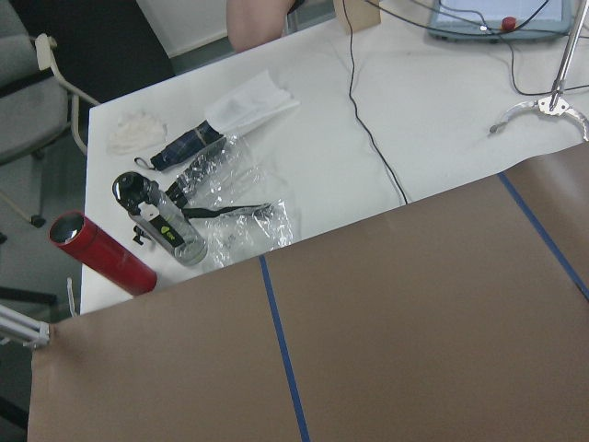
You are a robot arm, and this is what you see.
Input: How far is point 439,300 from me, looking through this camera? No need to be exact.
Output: 588mm
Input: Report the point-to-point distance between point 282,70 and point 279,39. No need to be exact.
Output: 130mm
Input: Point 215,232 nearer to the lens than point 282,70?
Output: yep
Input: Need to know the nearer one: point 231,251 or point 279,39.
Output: point 231,251
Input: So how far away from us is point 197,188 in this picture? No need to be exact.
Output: 863mm
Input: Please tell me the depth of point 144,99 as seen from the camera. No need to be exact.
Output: 1136mm
